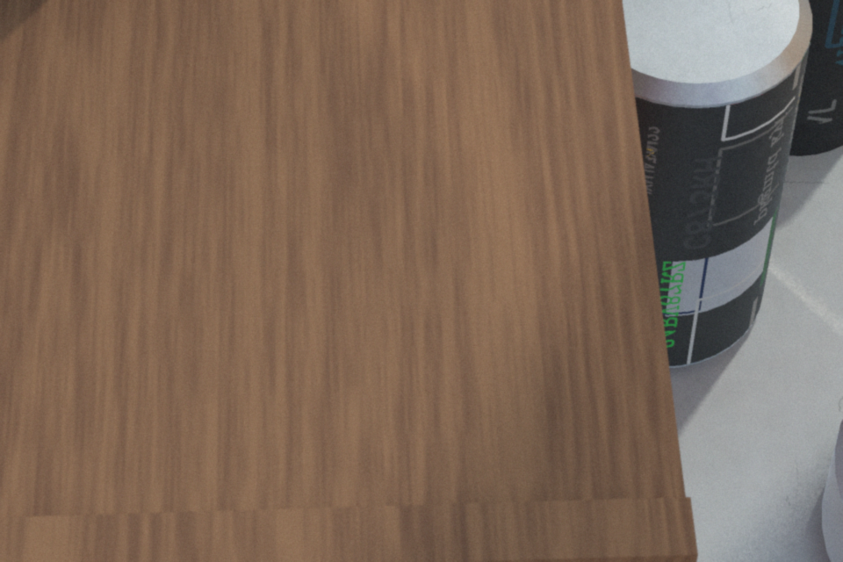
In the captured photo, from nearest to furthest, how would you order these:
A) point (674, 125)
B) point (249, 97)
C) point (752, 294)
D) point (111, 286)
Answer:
point (111, 286)
point (249, 97)
point (674, 125)
point (752, 294)

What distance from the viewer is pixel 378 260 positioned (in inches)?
12.64

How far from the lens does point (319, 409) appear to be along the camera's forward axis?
0.31 metres

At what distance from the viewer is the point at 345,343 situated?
0.31 m

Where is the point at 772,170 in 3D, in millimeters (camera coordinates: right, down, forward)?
(96, -30, 677)

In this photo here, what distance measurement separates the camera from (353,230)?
0.32 meters

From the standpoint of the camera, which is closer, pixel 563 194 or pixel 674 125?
pixel 563 194

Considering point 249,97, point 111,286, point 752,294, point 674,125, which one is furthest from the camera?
point 752,294

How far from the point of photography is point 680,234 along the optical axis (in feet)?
2.23

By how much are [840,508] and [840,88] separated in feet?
0.51

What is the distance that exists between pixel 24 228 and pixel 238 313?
3.2cm

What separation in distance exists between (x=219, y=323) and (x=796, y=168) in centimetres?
49.2

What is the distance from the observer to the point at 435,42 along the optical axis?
34.5 cm

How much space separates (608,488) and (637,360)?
0.065 ft

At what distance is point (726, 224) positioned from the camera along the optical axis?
681 millimetres

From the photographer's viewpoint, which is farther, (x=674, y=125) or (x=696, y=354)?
(x=696, y=354)

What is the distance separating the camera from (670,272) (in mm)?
693

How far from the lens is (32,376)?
30.9 cm

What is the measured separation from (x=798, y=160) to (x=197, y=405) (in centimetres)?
50.3

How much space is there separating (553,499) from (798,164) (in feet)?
1.64

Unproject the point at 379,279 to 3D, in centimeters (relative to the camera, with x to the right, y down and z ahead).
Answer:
(-0.5, 0.0, 31.9)

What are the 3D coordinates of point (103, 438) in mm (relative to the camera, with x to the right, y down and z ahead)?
(-39, 19, 303)
